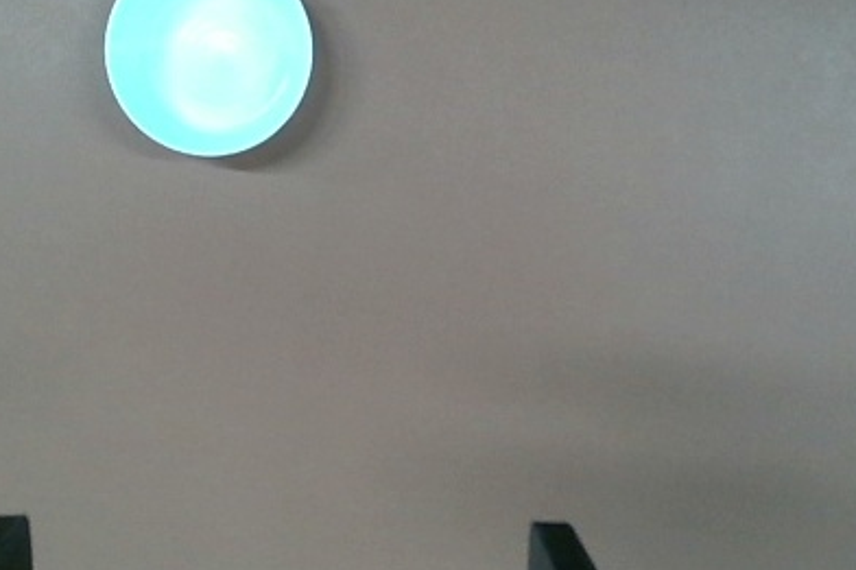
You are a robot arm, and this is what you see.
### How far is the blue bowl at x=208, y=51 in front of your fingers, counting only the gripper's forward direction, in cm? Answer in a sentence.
For the fingertips to be even with the blue bowl at x=208, y=51, the arm must advance 36.5 centimetres.

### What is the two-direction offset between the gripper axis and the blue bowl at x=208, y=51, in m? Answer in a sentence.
The alignment correction needed for the blue bowl at x=208, y=51 in gripper coordinates is 0.068 metres to the left and 0.128 metres up.

